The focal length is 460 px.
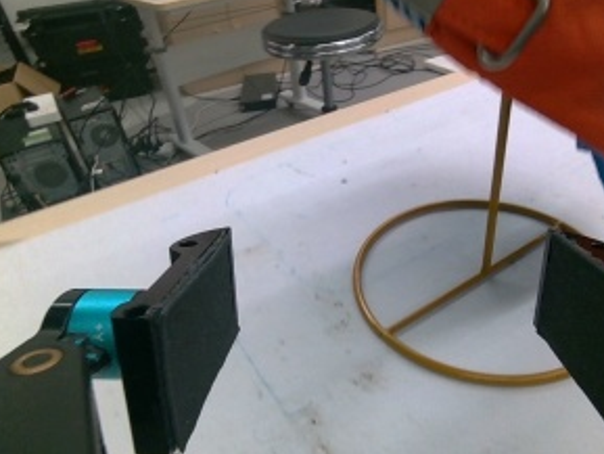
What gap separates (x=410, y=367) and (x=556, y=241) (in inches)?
5.96

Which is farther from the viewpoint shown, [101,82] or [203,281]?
[101,82]

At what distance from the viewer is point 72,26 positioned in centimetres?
235.9

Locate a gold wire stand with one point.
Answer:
(500, 151)

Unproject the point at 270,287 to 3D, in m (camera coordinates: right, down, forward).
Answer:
(-0.019, 0.039, 0.294)

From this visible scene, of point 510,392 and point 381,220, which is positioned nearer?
point 510,392

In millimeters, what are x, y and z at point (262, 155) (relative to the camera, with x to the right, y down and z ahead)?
(-37, -68, 446)

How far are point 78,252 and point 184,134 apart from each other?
1.555 metres

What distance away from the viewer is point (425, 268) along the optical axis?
0.287 metres

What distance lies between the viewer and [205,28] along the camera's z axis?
1789 millimetres

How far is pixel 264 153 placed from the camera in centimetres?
48.6

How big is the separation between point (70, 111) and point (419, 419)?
5.324 feet

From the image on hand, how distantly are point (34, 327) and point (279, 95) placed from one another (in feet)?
6.828

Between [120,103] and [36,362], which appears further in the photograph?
[120,103]

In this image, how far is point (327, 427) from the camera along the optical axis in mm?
211

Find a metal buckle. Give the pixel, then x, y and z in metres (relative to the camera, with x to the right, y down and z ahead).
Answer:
[510, 26], at (0.054, -0.051, 0.112)

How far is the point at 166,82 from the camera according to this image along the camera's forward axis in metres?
1.745

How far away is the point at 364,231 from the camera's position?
32.8 cm

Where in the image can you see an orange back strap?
(577, 57)

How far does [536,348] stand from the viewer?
22.7 centimetres
